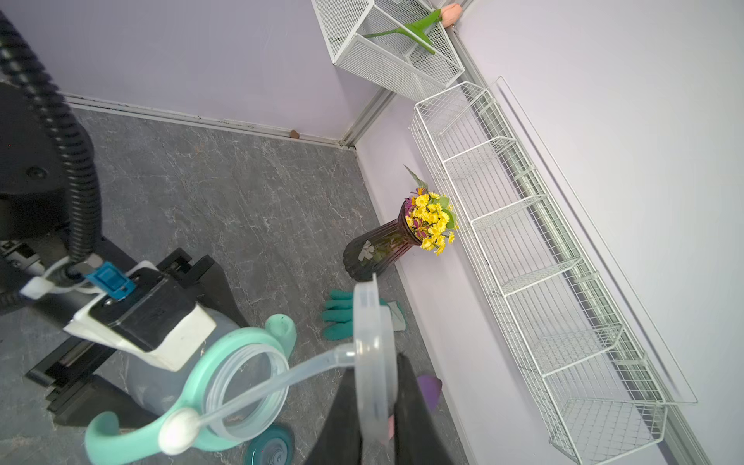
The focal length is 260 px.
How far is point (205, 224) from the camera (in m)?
0.46
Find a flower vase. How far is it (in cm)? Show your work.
Position in the image: (378, 247)
Opposite edges: (370, 231), (392, 263)
Span in pixels = sqrt((392 - 370)**2 + (263 - 231)**2) = 39 px
Physical span ~ 7.9 cm
Depth = focal length * physical span / span in pixels = 260 * 7.9 / 39 = 52.7 cm
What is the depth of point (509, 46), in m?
0.51
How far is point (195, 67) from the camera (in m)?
0.48
